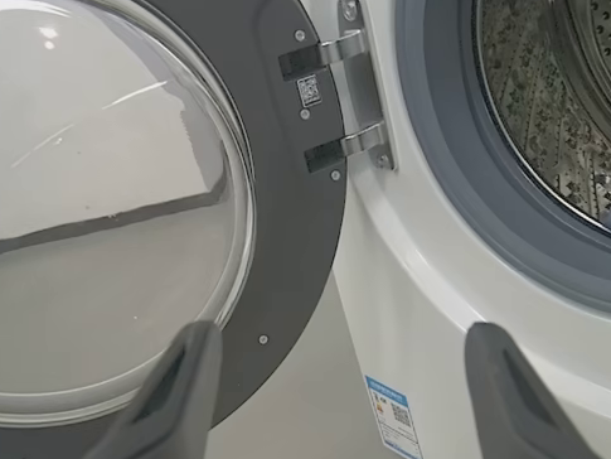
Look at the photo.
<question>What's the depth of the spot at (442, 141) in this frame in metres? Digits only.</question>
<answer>0.44</answer>
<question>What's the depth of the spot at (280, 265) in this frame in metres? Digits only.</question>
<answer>0.47</answer>
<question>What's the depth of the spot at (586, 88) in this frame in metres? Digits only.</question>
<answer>0.62</answer>
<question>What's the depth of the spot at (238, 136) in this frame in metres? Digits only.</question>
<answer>0.42</answer>
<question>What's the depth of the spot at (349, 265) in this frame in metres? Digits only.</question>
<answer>0.59</answer>
